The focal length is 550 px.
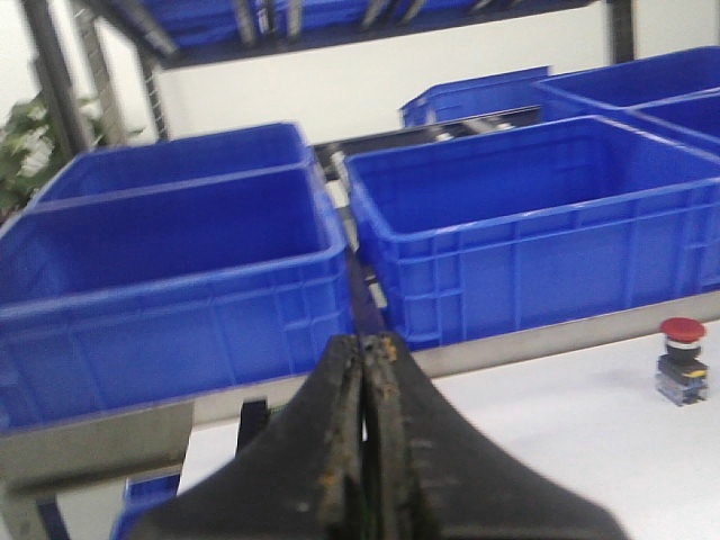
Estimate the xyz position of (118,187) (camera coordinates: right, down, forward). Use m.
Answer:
(-0.481, -0.115, 1.102)

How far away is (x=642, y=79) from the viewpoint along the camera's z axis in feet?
4.008

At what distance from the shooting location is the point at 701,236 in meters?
0.642

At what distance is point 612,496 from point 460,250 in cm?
25.9

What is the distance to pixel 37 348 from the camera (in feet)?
1.777

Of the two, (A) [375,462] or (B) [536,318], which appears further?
(B) [536,318]

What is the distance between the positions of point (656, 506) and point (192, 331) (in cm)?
43.8

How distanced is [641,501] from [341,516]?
46.4cm

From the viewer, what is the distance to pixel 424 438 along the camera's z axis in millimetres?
77

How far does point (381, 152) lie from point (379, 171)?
3.0cm

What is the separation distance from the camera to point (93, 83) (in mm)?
1523

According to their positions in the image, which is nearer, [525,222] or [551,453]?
[551,453]

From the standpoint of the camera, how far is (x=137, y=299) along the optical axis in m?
0.537

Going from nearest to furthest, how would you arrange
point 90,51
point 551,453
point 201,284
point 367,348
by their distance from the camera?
point 367,348 < point 551,453 < point 201,284 < point 90,51

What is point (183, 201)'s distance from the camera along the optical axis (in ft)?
2.690

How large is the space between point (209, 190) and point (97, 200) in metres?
0.158

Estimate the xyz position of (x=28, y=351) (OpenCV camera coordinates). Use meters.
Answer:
(-0.323, 0.104, 0.541)

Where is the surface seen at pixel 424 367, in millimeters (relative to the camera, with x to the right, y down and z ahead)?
(73, 140, 632)

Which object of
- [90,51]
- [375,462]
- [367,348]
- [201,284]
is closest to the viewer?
[375,462]

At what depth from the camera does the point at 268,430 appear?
0.271 feet

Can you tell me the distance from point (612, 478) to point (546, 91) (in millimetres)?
863

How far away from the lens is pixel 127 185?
1.102 meters

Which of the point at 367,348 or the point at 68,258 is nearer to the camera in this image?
the point at 367,348
